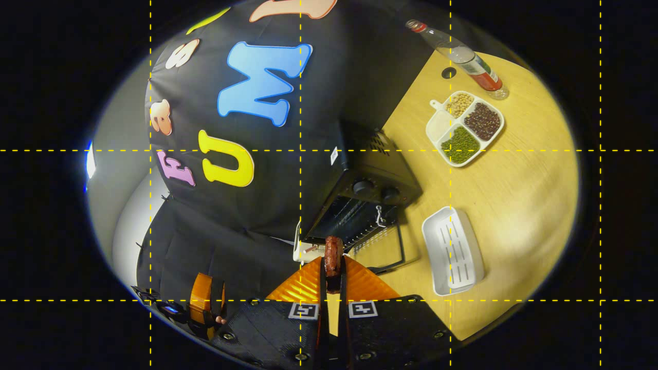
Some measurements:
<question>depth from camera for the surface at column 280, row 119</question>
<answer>49.5 cm.</answer>
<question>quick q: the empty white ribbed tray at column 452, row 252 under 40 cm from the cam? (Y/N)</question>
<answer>Y.</answer>
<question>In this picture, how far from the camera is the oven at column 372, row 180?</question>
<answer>27.6 cm.</answer>
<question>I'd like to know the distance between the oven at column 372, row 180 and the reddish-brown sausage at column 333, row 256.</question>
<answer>19.8 cm.</answer>
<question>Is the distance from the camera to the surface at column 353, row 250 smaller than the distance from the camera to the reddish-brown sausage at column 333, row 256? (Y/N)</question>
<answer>N.</answer>
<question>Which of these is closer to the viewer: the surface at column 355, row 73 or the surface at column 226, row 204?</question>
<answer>The surface at column 355, row 73.</answer>
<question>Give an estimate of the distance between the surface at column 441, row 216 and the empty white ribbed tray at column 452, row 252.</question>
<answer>7.3 cm.</answer>
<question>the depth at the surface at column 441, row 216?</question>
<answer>22.3 cm.</answer>
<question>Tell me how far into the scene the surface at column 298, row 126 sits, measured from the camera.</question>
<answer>51.5 cm.</answer>
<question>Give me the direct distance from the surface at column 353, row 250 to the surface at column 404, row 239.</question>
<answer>25.6 cm.</answer>
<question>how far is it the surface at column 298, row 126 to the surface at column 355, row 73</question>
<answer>27.4 cm.</answer>
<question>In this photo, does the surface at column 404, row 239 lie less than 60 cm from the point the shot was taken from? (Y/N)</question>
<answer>Y.</answer>
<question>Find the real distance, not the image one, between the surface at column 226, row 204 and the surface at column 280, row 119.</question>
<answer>70.8 cm.</answer>
